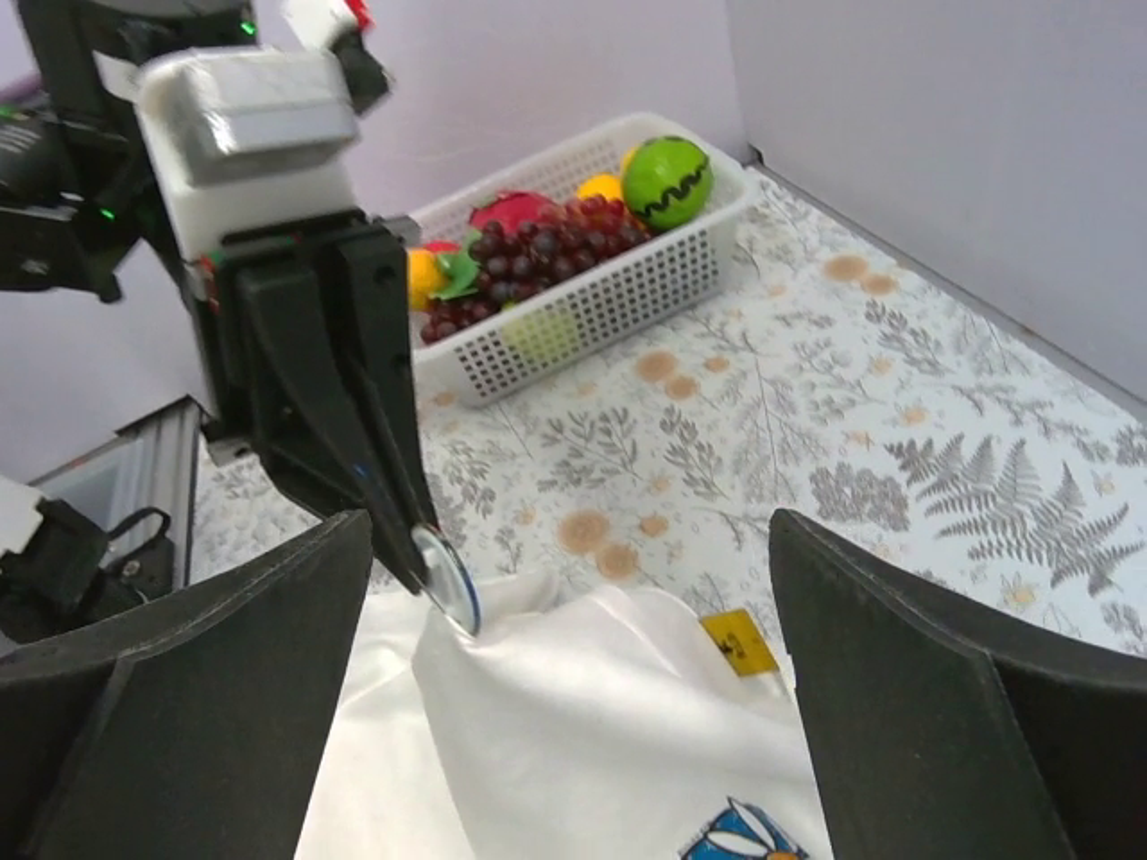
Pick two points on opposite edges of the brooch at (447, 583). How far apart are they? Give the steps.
Actual size ≈ 4.3 cm
Opposite edges: (418, 525), (473, 635)
Size in pixels = sqrt((473 - 418)^2 + (635 - 525)^2) = 123 px
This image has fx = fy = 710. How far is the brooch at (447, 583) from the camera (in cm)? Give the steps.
Depth = focal length * actual size / size in pixels = 710 * 4.3 / 123 = 24.8 cm
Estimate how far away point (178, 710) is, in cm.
7.8
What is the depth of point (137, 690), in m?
0.070
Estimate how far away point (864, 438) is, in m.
0.518
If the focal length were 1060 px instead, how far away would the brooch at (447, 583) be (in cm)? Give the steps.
Depth = focal length * actual size / size in pixels = 1060 * 4.3 / 123 = 37.1 cm
